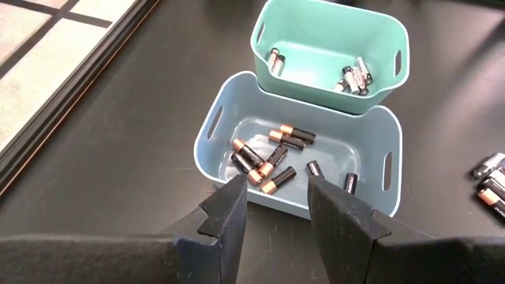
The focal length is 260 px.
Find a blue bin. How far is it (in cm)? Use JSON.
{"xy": [358, 139], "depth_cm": 32.6}
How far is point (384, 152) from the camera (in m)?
0.283
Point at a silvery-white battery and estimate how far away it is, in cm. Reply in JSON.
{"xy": [491, 162], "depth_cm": 32.9}
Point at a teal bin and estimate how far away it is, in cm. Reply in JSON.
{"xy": [323, 32], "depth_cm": 40.9}
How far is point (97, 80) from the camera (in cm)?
38.7
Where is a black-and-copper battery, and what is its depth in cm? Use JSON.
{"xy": [278, 156], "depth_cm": 32.1}
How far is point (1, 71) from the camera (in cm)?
142.9
